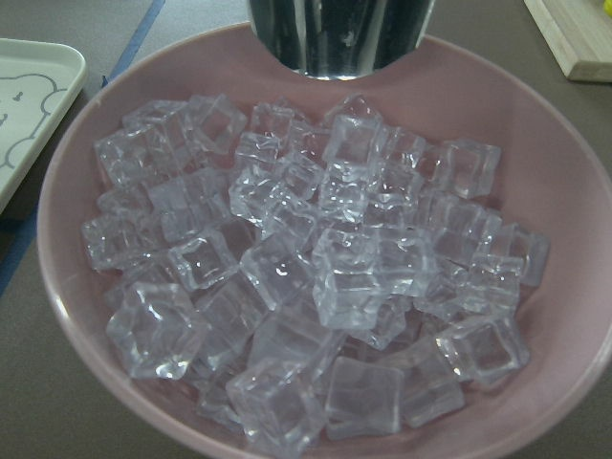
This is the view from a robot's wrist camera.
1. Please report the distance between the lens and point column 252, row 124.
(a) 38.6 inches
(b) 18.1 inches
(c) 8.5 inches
c
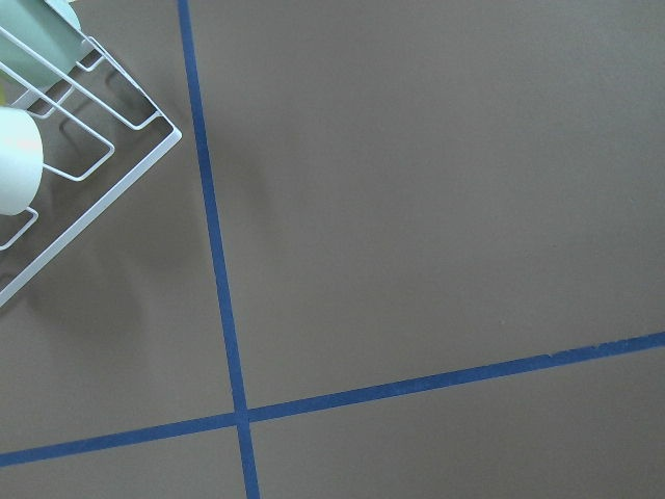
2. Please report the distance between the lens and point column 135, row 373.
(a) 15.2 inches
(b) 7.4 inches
a
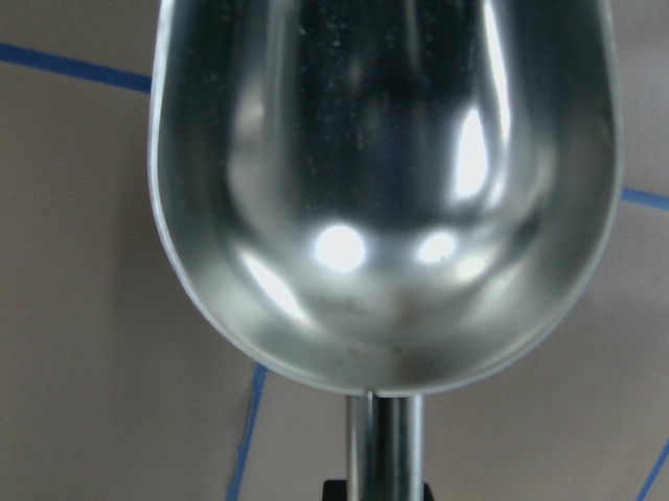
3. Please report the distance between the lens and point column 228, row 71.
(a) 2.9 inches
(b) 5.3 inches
b
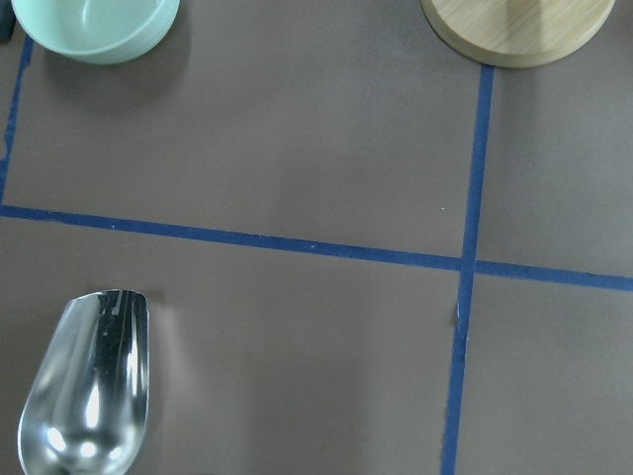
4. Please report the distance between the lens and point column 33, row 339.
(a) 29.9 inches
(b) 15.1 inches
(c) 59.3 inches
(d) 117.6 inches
b
